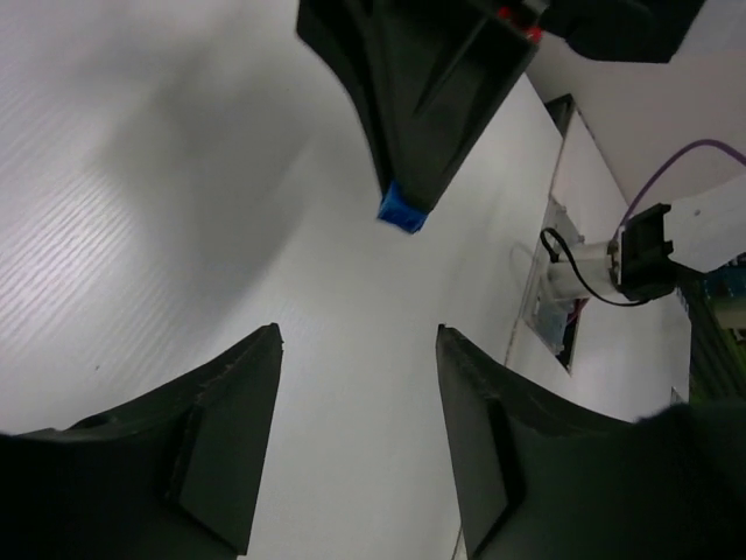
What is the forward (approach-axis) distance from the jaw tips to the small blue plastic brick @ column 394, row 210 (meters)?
0.041 meters
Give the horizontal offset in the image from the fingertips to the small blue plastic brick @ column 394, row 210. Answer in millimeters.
Right 13 millimeters
